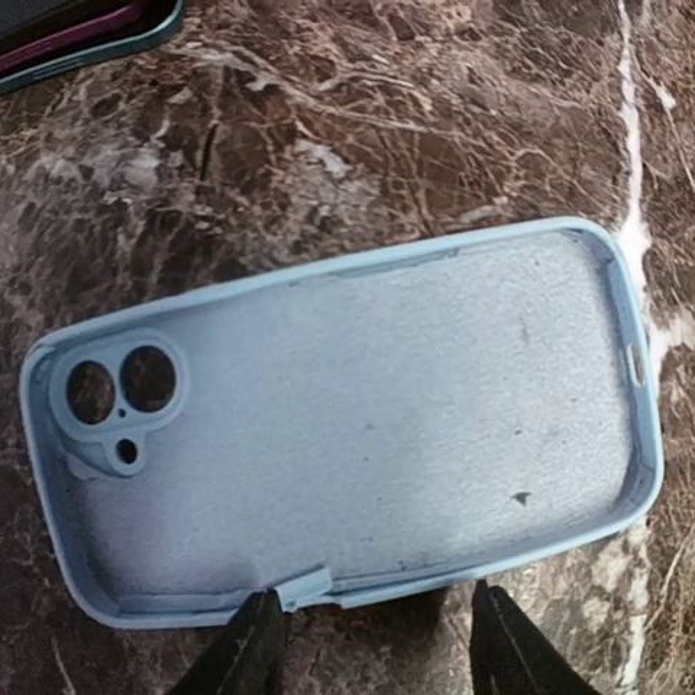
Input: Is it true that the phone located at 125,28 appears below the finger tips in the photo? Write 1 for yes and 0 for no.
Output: 0.
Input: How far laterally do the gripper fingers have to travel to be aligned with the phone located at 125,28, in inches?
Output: That's 3.0in left.
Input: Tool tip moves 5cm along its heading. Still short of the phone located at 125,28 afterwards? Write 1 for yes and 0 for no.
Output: 1
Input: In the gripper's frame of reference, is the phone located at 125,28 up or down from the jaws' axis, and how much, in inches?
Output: Move 5.0in up.
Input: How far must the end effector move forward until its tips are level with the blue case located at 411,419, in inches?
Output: Close to 1.3in.
